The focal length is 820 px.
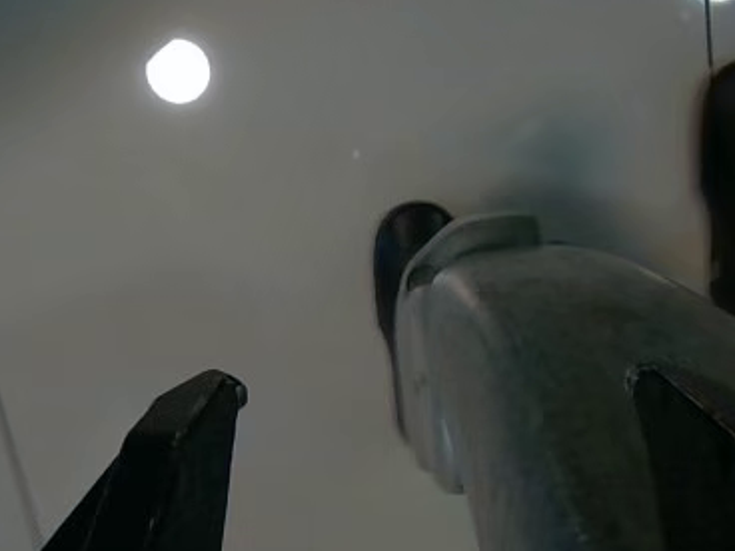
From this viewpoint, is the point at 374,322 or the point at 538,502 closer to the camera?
the point at 538,502

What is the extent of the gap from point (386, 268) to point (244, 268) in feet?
0.332

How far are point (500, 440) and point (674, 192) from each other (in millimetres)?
489

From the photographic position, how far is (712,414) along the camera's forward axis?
0.091 m

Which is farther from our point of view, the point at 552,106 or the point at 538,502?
the point at 552,106

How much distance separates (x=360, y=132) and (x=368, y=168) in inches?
0.99

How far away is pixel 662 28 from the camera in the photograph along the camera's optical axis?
56.5 centimetres

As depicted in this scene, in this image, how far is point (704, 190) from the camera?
56.2cm

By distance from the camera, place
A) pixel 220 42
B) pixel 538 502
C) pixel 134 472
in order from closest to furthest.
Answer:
1. pixel 134 472
2. pixel 538 502
3. pixel 220 42

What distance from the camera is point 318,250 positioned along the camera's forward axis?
0.580 meters

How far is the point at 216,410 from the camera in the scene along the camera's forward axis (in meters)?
0.103

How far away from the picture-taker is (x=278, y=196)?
573 millimetres

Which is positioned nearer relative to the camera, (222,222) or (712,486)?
(712,486)

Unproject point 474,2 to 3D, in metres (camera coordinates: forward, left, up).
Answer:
(0.552, -0.072, 0.184)

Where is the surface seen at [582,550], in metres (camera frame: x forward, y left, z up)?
(0.122, -0.032, -0.041)

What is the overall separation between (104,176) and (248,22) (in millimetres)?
145

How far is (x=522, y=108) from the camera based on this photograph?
0.568 metres

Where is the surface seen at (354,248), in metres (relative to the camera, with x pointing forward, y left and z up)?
(0.579, 0.009, 0.019)

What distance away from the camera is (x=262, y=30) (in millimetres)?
549

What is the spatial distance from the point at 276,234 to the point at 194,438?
48.9cm

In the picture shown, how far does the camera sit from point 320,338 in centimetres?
59.3

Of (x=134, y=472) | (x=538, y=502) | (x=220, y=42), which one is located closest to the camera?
(x=134, y=472)

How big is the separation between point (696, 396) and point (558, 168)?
0.499 meters
